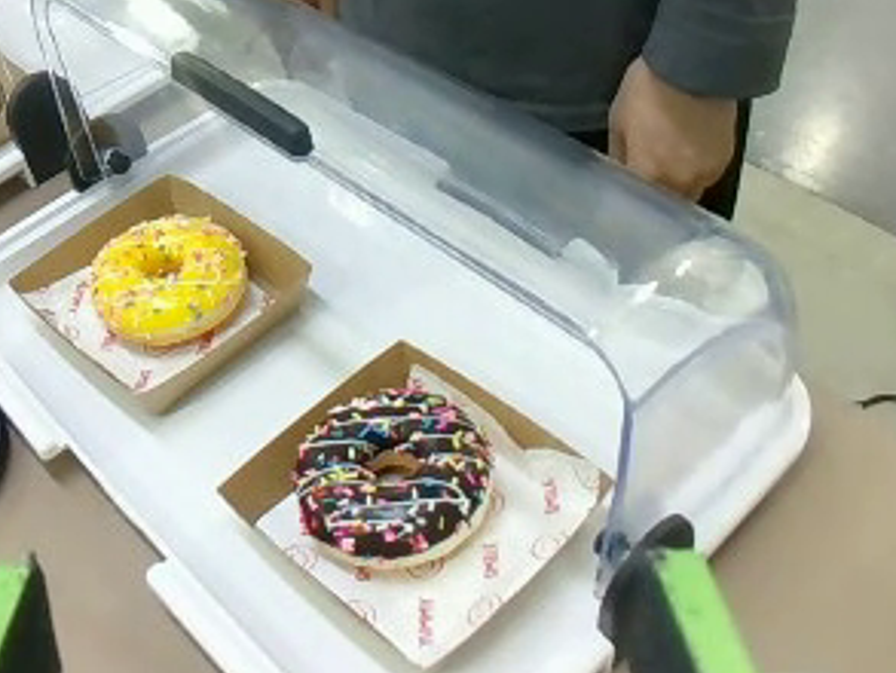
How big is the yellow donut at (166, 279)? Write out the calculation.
Real size ≈ 9.3 cm
Opposite edges: (93, 282), (246, 282)
Apparent size = 246 − 93 = 153 px
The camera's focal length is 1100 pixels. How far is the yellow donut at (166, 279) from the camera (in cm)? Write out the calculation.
Depth = focal length × real size / apparent size = 1100 × 9.3 / 153 = 66.9 cm
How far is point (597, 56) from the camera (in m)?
0.706
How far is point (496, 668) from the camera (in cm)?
45.3
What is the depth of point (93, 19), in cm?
56.1
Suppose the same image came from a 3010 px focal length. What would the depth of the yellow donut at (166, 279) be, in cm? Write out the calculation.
Depth = focal length × real size / apparent size = 3010 × 9.3 / 153 = 183.0 cm
